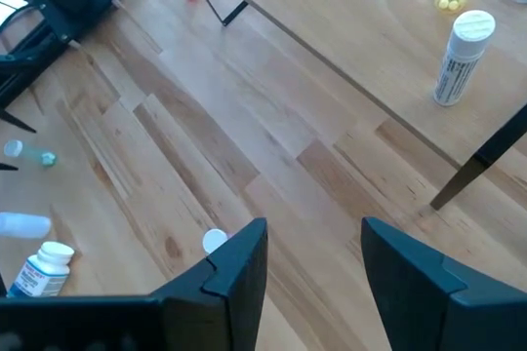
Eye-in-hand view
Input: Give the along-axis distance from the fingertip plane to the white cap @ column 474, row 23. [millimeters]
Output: 76 mm.
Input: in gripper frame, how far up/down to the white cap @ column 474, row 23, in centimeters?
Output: 7.2 cm up.
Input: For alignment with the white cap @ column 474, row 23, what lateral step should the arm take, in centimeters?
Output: 8.1 cm right.
